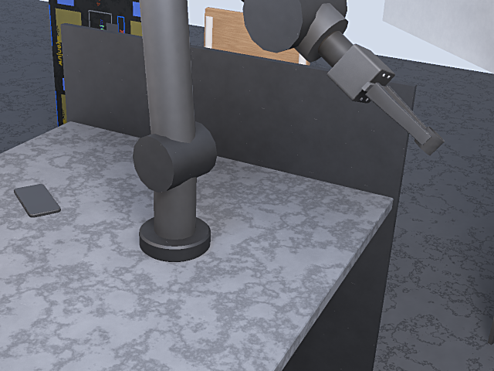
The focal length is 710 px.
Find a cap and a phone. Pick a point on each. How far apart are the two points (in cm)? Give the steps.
Cap: at (431, 141), depth ≈ 98.7 cm
Phone: at (37, 200), depth ≈ 156.3 cm
Gap in the image plane ≈ 72.1 cm
Depth gap = 156.3 − 98.7 = 57.6 cm
Distance = √(gap in the image plane² + depth gap²) = √(72.1² + 57.6²) = 92.3 cm
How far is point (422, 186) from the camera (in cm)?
331.9
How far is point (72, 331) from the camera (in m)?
1.170
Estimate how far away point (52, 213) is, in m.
1.527
